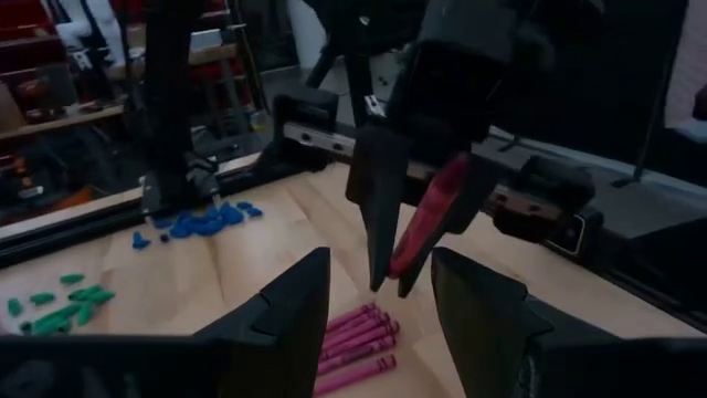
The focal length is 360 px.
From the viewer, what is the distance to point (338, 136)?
215 millimetres

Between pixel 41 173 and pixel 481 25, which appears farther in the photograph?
pixel 41 173

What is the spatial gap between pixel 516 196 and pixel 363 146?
0.311 feet

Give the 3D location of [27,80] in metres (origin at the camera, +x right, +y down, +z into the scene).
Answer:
(-2.043, -0.758, 2.202)

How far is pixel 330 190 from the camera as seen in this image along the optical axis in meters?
0.594

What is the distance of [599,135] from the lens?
2.252m

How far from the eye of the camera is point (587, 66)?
220.2 centimetres

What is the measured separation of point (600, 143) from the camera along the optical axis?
7.401 feet

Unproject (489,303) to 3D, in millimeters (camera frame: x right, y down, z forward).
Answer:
(27, 20, 72)

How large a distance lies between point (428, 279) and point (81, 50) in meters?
2.529

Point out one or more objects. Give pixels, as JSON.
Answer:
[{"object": "crayon", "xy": [429, 216]}]

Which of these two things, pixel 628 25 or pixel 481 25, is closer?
pixel 481 25

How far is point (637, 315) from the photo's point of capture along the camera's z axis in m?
0.299

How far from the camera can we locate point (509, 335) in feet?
0.215

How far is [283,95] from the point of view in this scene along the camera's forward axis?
0.197 meters

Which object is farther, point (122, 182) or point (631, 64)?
point (122, 182)

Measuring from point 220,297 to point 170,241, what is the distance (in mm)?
182

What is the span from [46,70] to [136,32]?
632mm
